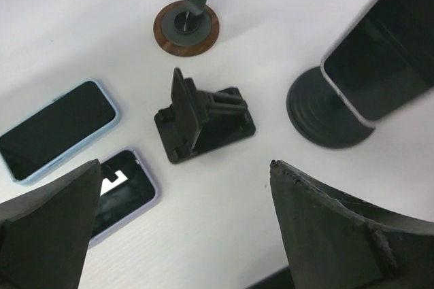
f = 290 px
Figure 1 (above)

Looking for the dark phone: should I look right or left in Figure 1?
left
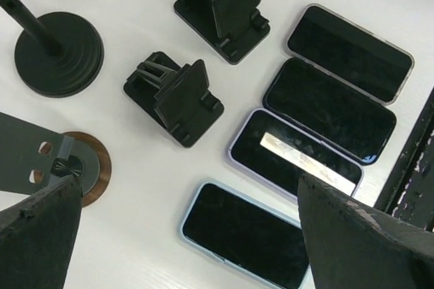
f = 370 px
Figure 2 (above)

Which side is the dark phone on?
right
